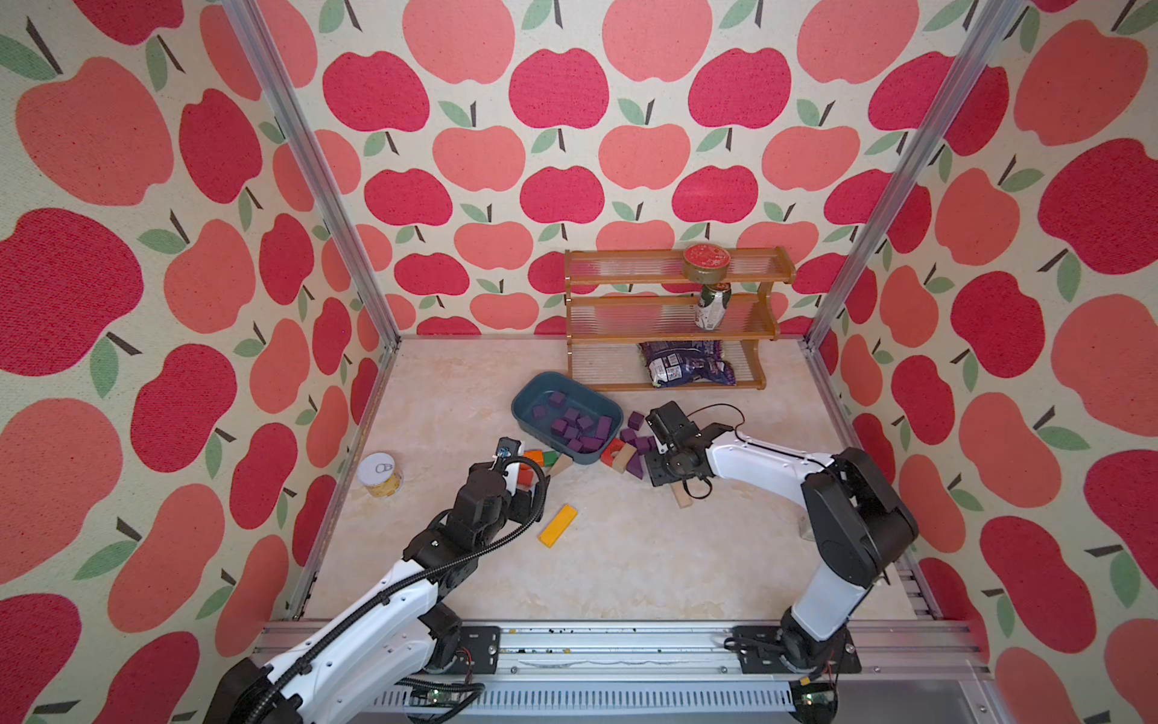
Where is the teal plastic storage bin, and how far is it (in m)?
(560, 413), 1.047 m
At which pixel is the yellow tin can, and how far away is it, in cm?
(379, 473), 90.8 cm
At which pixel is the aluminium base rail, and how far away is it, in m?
(520, 670), 0.750 m
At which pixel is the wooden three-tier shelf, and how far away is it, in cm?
(637, 319), 121.7 cm
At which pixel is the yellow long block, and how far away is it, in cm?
(560, 522), 89.6 cm
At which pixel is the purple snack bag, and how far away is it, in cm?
(669, 362), 107.7 cm
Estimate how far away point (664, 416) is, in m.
0.760
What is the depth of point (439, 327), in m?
1.254
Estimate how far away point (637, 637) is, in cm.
78.4
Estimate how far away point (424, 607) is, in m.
0.555
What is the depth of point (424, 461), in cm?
99.8
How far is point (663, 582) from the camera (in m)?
0.834
